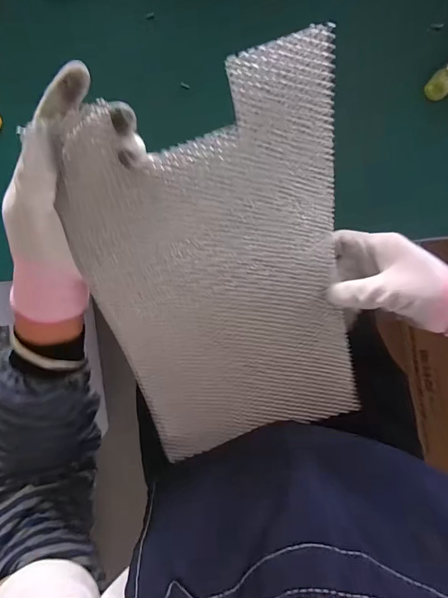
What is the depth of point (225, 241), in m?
0.277
